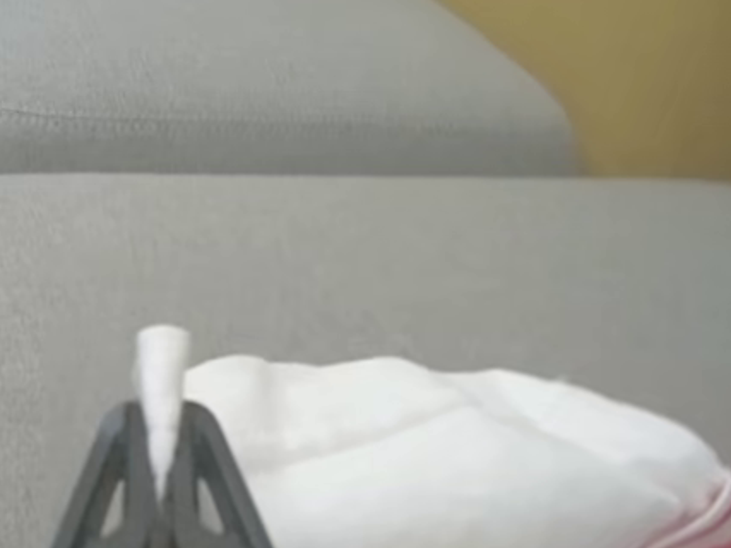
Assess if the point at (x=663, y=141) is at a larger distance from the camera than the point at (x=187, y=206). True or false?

true

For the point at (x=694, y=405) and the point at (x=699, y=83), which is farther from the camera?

the point at (x=699, y=83)

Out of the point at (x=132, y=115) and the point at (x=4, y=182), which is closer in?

the point at (x=4, y=182)

